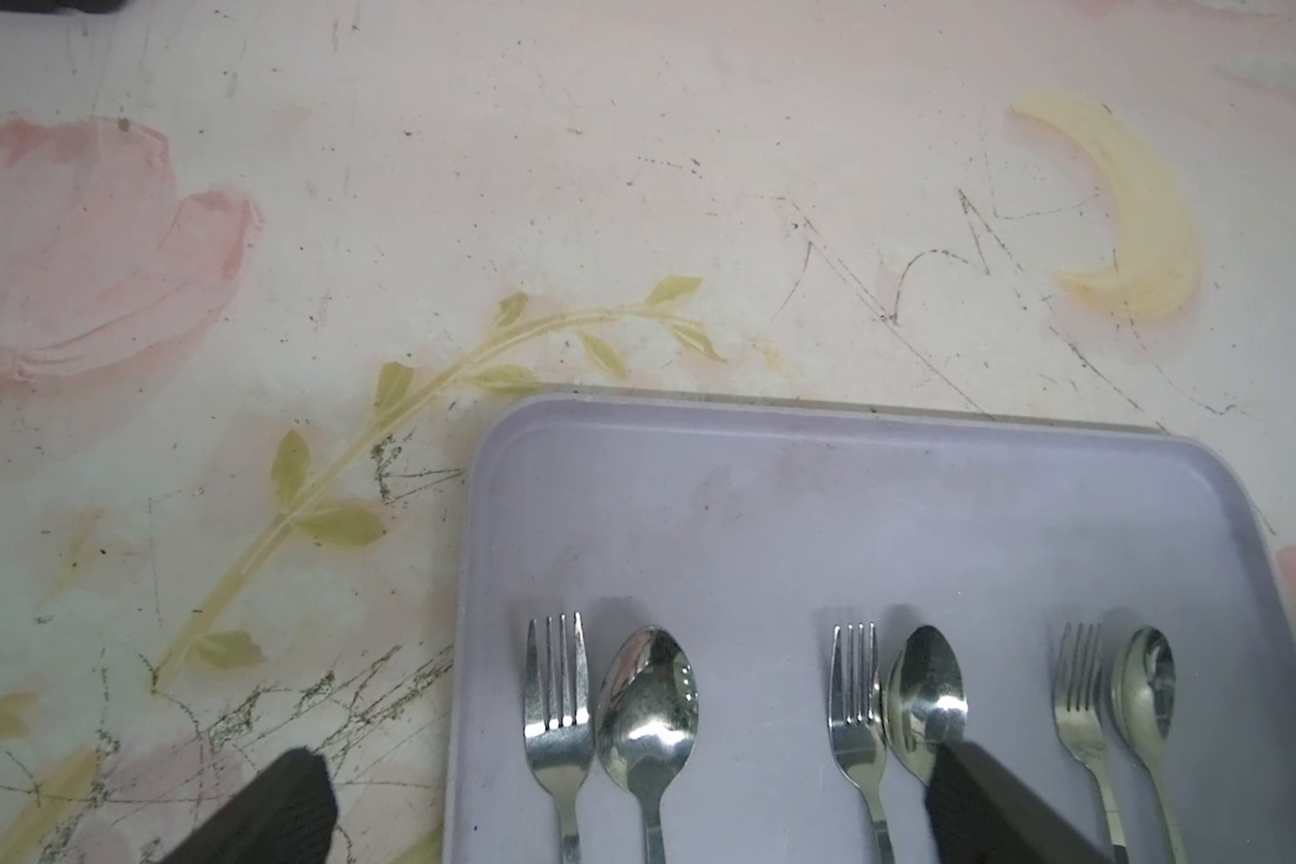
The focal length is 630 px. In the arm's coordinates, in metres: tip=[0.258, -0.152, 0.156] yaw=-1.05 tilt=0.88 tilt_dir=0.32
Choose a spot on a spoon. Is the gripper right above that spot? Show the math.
Spoon: at (651, 690)
Going straight down, the gripper lands at: (542, 739)
Gap right in the picture ≈ 0.035 m
Gap up in the picture ≈ 0.015 m
Picture right, in the arm's axes = (cos(yaw), sin(yaw)) = (cos(-1.05), sin(-1.05)) = (0.498, -0.867)
Picture up, in the arm's axes = (-sin(yaw), cos(yaw)) = (0.867, 0.498)
Move = gap right × picture right + gap up × picture up = 0.035 × (0.498, -0.867) + 0.015 × (0.867, 0.498) = (0.030, -0.023) m
Goal = tip + move = (0.258, -0.152) + (0.030, -0.023) = (0.288, -0.175) m
Distance to move = √(0.030² + (-0.023)²) = 0.038 m
Lined up (within 0.02 m)? 0.038 ≥ 0.02, so no
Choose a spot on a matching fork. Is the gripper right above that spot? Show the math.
Matching fork: at (557, 686)
Going straight down, the gripper lands at: (542, 739)
Gap right in the picture ≈ 0.004 m
Gap up in the picture ≈ 0.016 m
Picture right, in the arm's axes = (cos(yaw), sin(yaw)) = (cos(-1.05), sin(-1.05)) = (0.498, -0.867)
Picture up, in the arm's axes = (-sin(yaw), cos(yaw)) = (0.867, 0.498)
Move = gap right × picture right + gap up × picture up = 0.004 × (0.498, -0.867) + 0.016 × (0.867, 0.498) = (0.016, 0.004) m
Goal = tip + move = (0.258, -0.152) + (0.016, 0.004) = (0.274, -0.148) m
Distance to move = √(0.016² + 0.004²) = 0.016 m
Lined up (within 0.02 m)? 0.016 < 0.02, so yes
